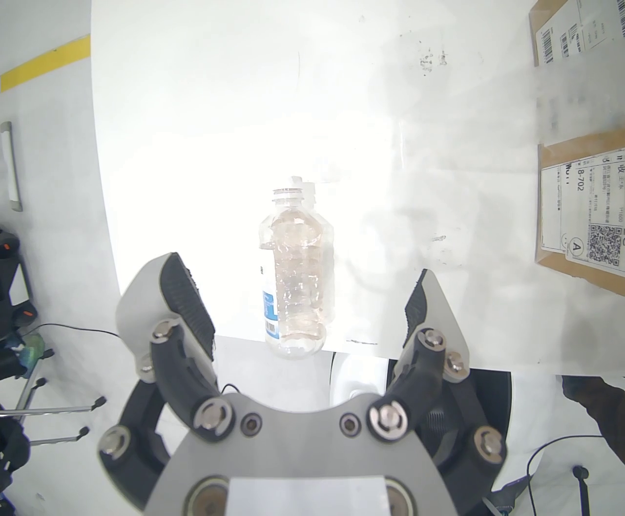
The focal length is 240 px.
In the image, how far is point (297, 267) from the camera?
0.771 feet

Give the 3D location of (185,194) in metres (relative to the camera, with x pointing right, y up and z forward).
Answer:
(-0.147, 0.082, 0.285)

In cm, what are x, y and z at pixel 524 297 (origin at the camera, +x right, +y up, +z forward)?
(23.2, -3.9, 23.2)

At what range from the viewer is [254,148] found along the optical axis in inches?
10.05

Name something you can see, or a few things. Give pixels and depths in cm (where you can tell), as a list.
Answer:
- clear plastic bottle (293, 233)
- white table (220, 122): 25.6 cm
- brown cardboard box (549, 233): 19.7 cm

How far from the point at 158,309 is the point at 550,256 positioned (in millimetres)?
304

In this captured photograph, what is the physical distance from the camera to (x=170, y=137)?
0.272m

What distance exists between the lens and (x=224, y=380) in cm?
116.1

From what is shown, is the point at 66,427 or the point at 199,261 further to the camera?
the point at 66,427

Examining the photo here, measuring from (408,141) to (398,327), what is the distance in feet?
0.653

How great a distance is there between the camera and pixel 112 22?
253 mm

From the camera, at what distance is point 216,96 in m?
0.250

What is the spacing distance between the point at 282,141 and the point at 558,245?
27.5cm

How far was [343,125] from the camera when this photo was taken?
232 millimetres

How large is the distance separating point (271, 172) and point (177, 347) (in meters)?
0.217

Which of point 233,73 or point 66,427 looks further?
point 66,427

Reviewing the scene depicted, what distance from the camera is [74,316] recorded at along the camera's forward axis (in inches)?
49.70

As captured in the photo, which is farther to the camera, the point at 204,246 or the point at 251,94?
the point at 204,246
